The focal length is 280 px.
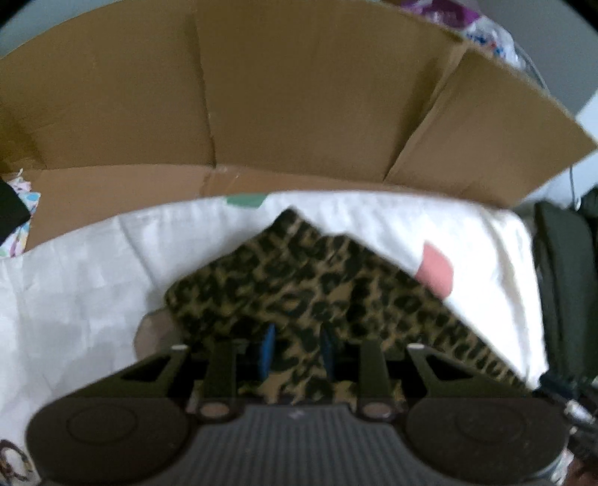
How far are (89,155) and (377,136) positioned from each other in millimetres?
375

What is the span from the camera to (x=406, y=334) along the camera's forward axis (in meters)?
0.230

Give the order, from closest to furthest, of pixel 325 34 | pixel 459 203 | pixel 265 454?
pixel 265 454, pixel 325 34, pixel 459 203

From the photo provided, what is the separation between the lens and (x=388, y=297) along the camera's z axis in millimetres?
239

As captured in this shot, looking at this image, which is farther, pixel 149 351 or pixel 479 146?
pixel 479 146

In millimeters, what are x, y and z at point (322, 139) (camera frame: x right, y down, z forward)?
(26, -138, 298)

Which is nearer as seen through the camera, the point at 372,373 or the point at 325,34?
the point at 372,373

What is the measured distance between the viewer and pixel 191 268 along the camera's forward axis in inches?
9.76

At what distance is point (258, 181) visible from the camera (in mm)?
309

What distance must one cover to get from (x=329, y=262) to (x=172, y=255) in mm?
148

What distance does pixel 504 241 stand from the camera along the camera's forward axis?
11.75 inches

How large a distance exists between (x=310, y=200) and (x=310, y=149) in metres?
0.069

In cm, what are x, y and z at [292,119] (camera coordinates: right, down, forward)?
(-0.8, -14.9, 26.8)

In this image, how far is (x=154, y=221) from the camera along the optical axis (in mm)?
259

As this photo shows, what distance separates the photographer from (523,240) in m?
0.313

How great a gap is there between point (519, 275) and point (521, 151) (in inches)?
6.72

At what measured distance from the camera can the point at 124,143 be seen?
0.903 feet

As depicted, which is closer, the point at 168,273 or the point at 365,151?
the point at 168,273

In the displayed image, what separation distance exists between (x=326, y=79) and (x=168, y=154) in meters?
0.211

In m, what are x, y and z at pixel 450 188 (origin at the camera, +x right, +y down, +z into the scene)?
(0.224, -0.108, 0.362)

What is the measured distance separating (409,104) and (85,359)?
1.351ft

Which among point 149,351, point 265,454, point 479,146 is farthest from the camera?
point 479,146

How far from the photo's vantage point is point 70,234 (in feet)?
0.783
